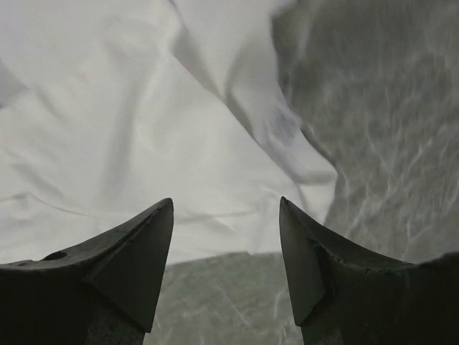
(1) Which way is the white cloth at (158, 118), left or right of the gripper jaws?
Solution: Left.
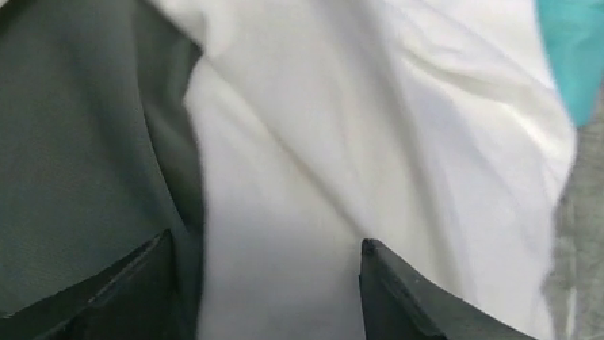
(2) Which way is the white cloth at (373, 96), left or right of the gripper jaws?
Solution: Right.
